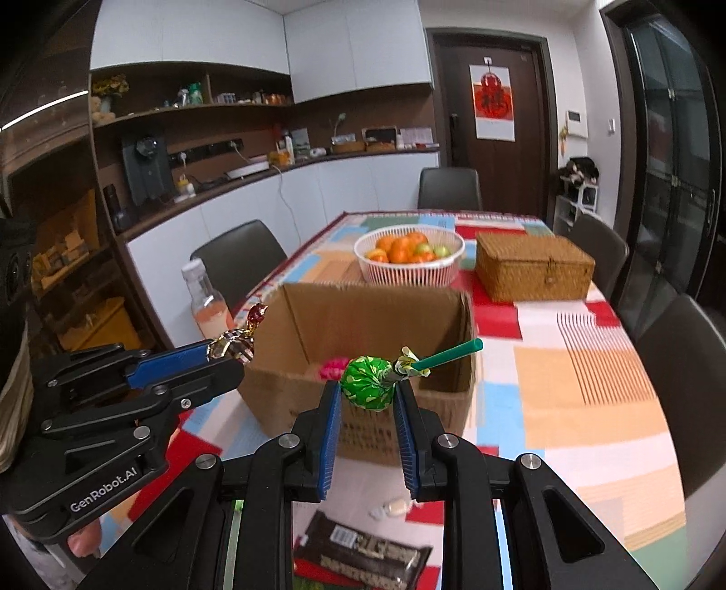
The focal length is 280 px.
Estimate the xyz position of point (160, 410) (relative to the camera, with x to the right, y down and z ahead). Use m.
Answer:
(-0.077, 0.036, 0.078)

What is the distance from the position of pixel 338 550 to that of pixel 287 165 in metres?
1.91

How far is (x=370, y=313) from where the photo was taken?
342mm

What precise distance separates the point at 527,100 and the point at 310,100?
68.43 inches

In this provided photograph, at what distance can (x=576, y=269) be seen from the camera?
1.495 ft

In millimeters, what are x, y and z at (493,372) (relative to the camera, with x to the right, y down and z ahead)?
(188, 89, 381)

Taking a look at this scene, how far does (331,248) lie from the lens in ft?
2.85

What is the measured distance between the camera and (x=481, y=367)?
393mm

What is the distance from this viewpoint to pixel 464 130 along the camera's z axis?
1.84m

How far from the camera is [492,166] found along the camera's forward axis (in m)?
1.95

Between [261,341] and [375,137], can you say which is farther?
[375,137]

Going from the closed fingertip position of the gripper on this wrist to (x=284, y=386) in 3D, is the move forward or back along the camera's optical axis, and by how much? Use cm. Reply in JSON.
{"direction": "forward", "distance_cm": 10.0}

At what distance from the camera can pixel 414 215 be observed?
1.08 meters

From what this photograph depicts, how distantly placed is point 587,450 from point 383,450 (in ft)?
0.87

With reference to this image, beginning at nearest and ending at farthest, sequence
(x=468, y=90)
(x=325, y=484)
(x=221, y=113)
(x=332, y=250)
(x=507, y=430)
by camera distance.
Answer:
1. (x=325, y=484)
2. (x=507, y=430)
3. (x=332, y=250)
4. (x=221, y=113)
5. (x=468, y=90)

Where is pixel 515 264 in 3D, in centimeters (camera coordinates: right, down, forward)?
(28.0, -9.2, 47.2)

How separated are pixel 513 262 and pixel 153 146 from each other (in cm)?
156.9

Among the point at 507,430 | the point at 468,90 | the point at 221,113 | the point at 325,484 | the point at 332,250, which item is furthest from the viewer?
the point at 468,90

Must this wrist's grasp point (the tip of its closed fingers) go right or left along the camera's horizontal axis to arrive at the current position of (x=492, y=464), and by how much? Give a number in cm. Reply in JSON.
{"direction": "right", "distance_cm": 3.5}

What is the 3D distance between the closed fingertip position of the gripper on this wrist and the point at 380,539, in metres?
0.20

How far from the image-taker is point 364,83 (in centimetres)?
144.4

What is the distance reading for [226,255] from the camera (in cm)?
86.9

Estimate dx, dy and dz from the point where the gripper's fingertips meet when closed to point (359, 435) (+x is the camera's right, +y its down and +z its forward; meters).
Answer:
(-0.009, 0.079, 0.119)

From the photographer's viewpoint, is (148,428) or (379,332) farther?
(379,332)

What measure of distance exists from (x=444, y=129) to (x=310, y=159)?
105.6 centimetres

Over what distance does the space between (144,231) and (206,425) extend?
2.708 ft

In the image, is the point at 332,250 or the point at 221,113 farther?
the point at 221,113
